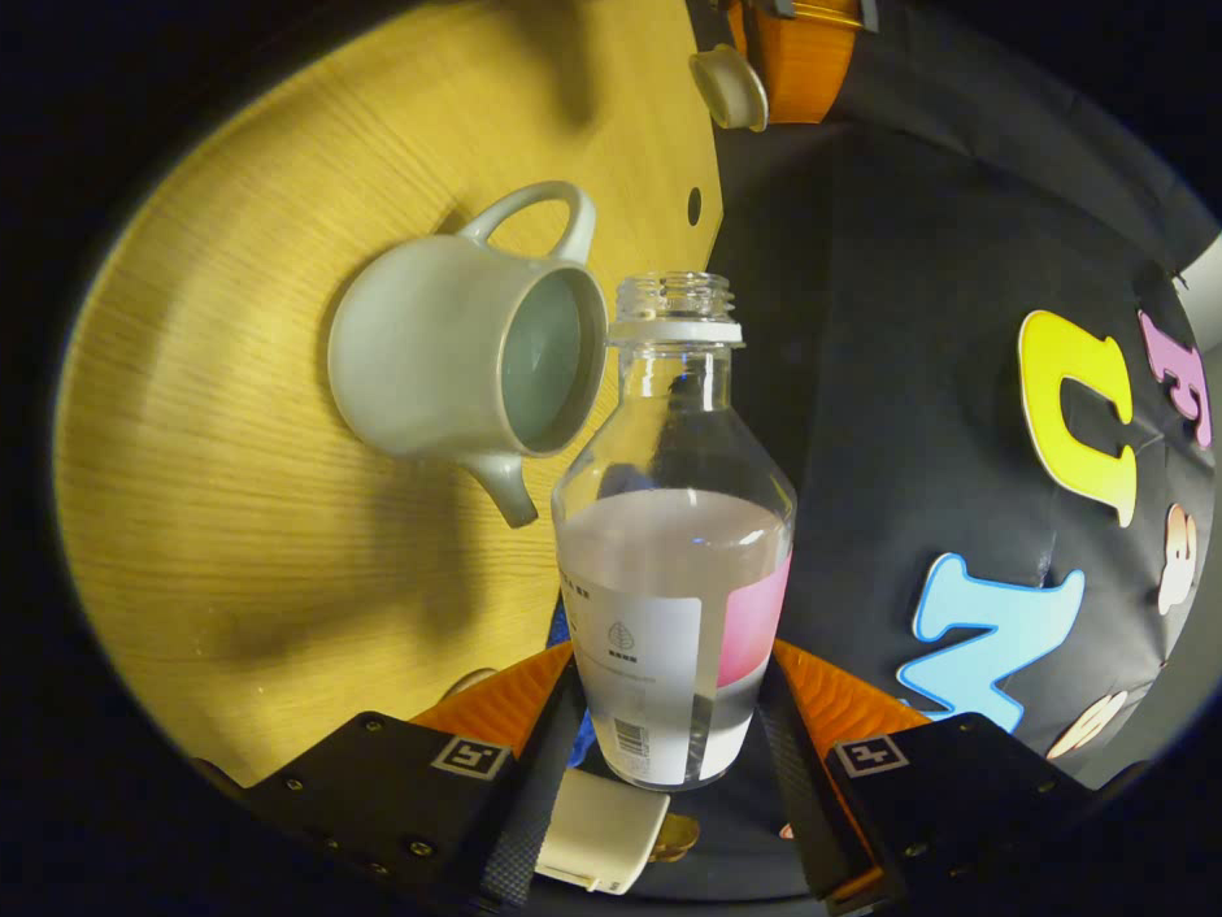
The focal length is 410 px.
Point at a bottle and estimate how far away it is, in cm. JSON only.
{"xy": [674, 500], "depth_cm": 7.9}
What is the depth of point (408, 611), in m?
0.172
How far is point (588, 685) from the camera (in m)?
0.097
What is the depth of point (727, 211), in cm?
48.4
